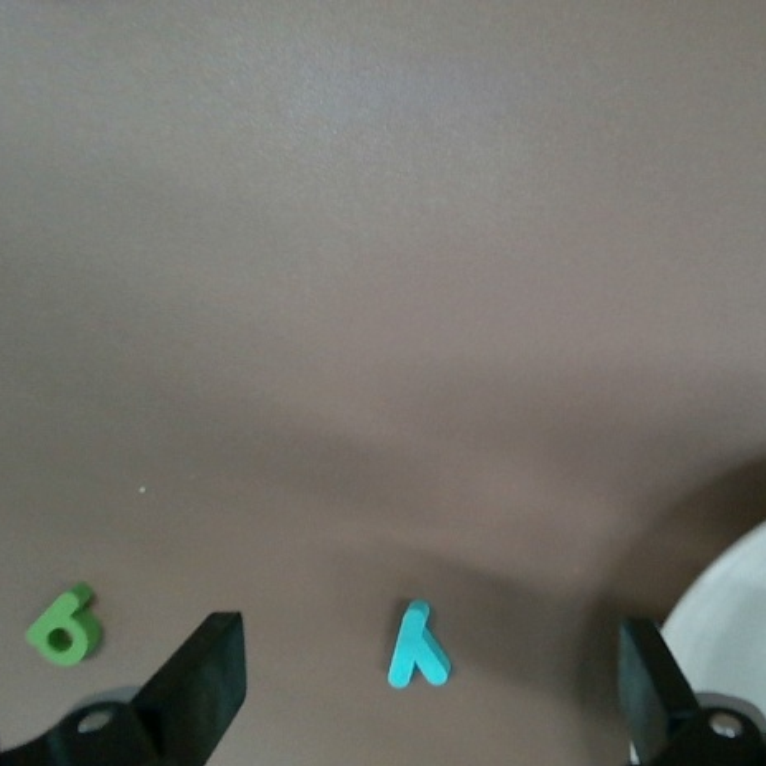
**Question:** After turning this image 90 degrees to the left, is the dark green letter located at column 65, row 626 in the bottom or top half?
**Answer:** bottom

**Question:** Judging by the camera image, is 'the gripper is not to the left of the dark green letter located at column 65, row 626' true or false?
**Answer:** true

